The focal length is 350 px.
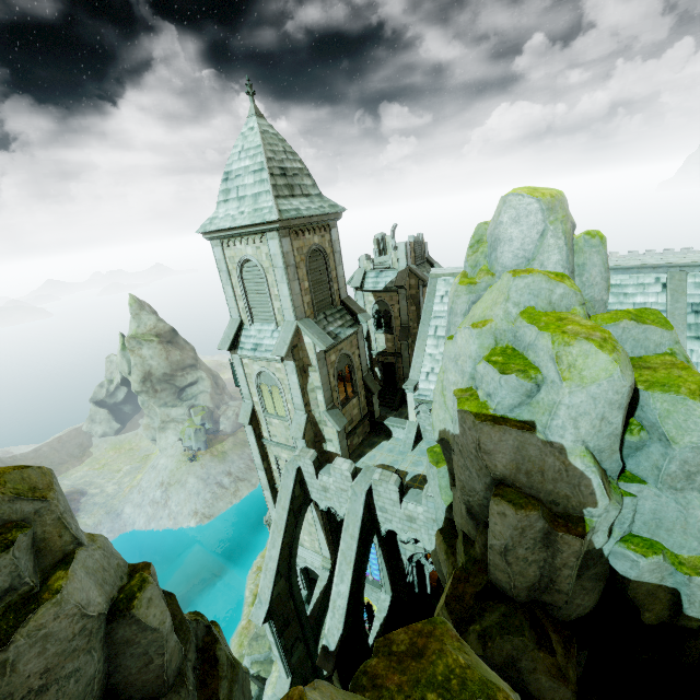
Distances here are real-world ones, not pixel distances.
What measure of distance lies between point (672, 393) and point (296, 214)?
15.0 metres

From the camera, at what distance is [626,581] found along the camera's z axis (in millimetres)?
8898

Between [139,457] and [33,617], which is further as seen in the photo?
[139,457]

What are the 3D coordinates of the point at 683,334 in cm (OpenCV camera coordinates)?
(1512, -72, 1589)

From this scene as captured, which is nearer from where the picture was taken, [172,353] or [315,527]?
[315,527]

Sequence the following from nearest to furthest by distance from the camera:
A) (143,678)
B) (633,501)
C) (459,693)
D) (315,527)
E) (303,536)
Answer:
(143,678)
(459,693)
(633,501)
(315,527)
(303,536)

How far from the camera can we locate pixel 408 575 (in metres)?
19.1

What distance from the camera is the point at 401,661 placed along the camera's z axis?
688cm

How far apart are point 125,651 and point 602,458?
9.50m

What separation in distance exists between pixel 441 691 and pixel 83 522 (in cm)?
7070

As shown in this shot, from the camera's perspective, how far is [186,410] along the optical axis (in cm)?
6756

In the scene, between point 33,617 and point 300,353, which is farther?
point 300,353

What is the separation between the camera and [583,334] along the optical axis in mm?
7727

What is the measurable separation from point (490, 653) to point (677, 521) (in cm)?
550

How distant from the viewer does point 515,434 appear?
27.1 ft

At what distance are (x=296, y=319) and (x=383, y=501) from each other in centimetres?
969

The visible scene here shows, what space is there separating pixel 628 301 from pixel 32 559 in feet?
74.1

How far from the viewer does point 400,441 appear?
22.1 metres

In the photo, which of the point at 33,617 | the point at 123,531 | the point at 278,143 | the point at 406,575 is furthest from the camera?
the point at 123,531

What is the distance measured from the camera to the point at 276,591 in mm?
18016

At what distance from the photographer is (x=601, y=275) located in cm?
1062

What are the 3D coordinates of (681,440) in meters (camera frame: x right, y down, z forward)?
(7.32, 1.99, 7.72)

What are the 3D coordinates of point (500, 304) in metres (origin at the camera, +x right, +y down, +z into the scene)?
(4.10, -1.24, 9.54)
